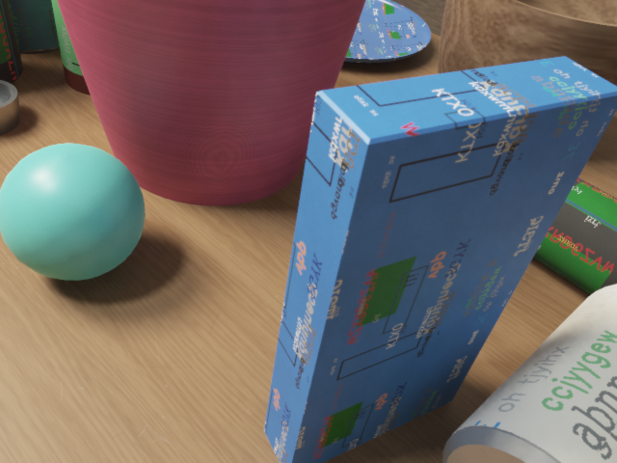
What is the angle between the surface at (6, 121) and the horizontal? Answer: 82 deg.
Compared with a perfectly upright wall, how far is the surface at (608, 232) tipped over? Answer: 50 deg.
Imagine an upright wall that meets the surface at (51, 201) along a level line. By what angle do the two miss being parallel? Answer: 50 deg.
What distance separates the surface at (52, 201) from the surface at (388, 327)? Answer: 16 cm.
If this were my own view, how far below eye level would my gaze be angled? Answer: 42 deg.
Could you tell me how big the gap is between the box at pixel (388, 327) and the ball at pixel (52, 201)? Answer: 10 cm.
